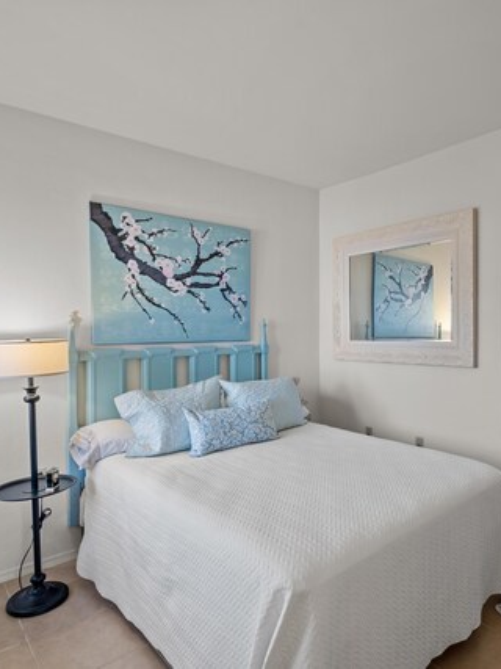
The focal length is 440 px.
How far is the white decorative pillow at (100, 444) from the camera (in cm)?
251.2
